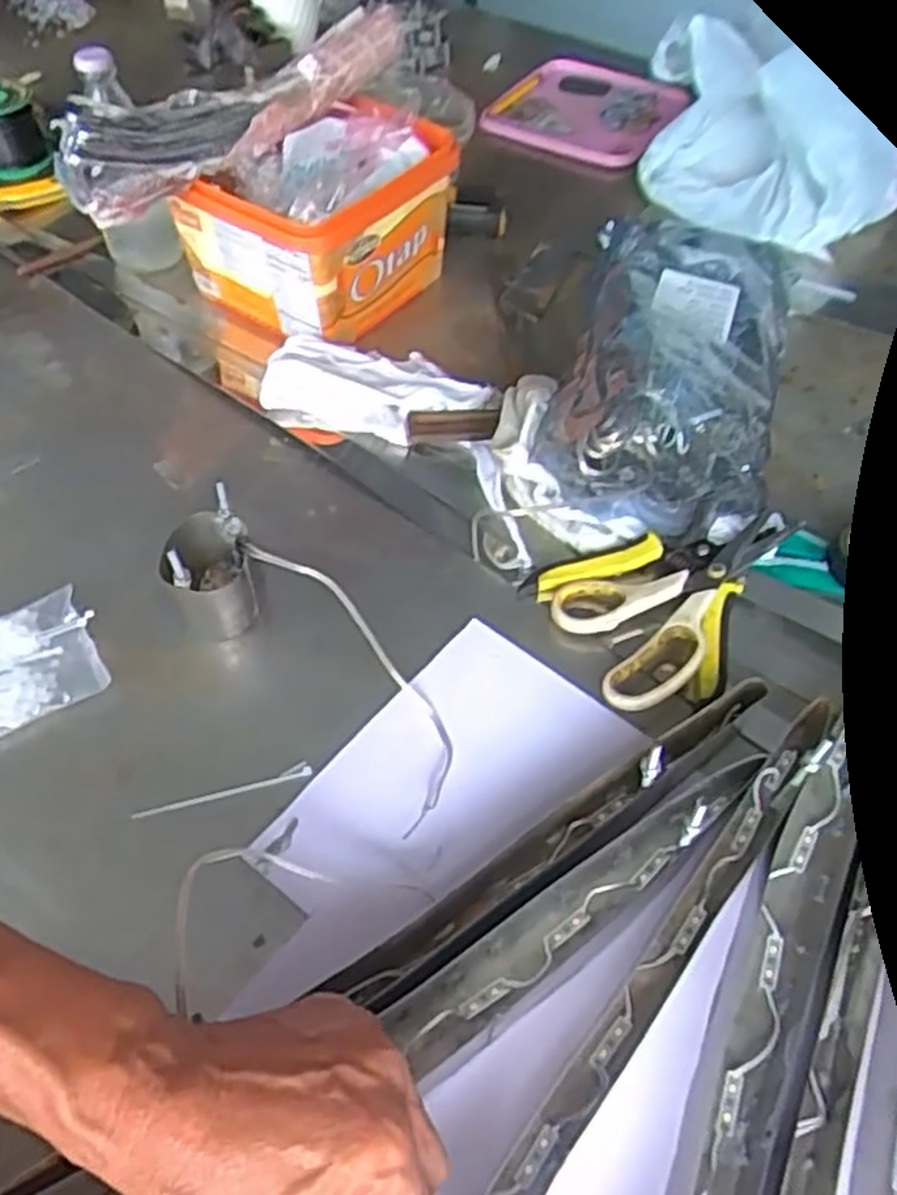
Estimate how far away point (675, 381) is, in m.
0.588
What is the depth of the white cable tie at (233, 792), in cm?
48.6
